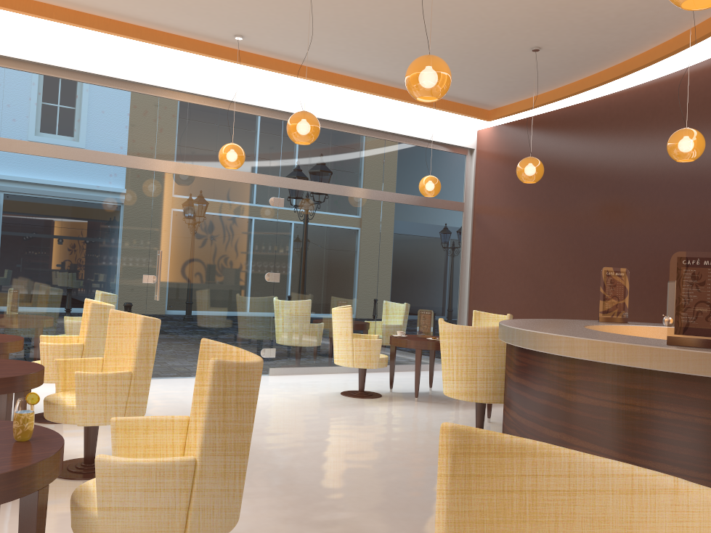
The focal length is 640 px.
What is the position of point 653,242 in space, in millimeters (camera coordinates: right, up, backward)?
(3352, 274, -7276)

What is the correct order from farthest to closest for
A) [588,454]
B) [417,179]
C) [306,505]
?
[417,179]
[306,505]
[588,454]

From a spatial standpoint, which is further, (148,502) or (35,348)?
(35,348)

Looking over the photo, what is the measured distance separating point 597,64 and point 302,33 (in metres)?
3.46

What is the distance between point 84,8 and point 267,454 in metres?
5.02

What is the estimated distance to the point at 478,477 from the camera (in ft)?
4.38

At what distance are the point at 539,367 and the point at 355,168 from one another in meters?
6.20

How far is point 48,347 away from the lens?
518cm

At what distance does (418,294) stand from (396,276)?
19.4 inches

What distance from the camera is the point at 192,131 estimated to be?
7.94 meters

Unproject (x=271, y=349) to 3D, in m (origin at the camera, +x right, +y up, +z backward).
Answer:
(-1.11, -1.10, -8.51)

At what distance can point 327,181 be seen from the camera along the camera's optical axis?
352 inches

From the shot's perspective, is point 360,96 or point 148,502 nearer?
point 148,502

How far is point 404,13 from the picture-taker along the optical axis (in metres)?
6.42

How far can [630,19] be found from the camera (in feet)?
20.7

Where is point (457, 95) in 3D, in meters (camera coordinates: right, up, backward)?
(1.44, 2.41, -9.08)

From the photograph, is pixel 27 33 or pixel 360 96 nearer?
pixel 27 33

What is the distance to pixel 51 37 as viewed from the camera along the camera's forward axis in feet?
23.1

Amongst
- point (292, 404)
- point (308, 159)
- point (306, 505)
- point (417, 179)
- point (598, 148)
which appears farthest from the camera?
point (417, 179)

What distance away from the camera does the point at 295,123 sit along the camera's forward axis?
18.2 feet

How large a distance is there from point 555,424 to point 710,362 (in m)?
0.85

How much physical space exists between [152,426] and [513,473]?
1893 millimetres

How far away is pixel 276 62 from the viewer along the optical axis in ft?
26.1
